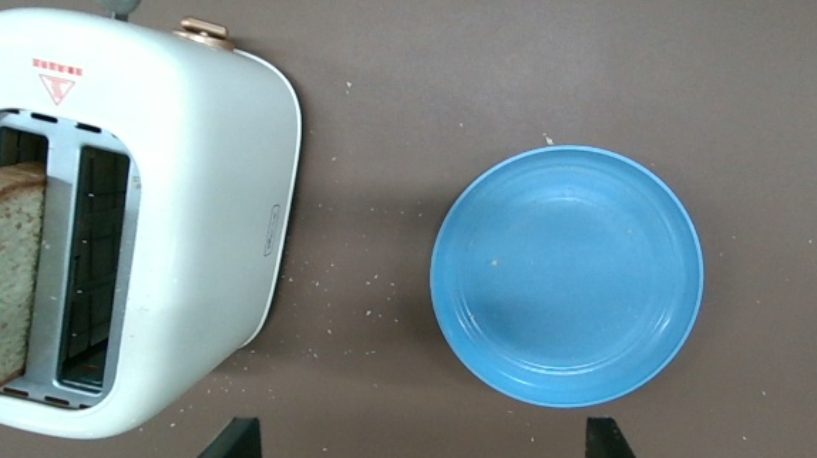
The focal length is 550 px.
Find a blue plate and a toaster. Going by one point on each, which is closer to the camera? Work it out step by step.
Blue plate: pixel (567, 272), depth ≈ 42.3 cm
Toaster: pixel (162, 135), depth ≈ 26.5 cm
Comparison: 26.5 < 42.3
Closer to the camera: toaster
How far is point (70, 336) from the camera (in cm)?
29.5
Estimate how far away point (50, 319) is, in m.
0.28
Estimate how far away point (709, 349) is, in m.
0.43
